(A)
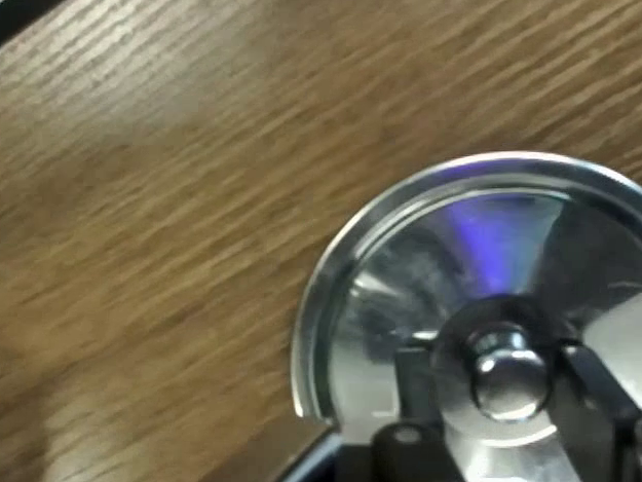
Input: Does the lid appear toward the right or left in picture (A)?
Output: right
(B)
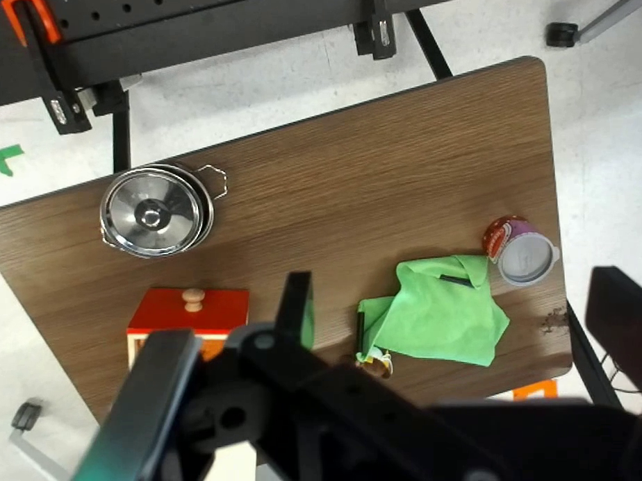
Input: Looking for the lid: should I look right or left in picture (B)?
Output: left
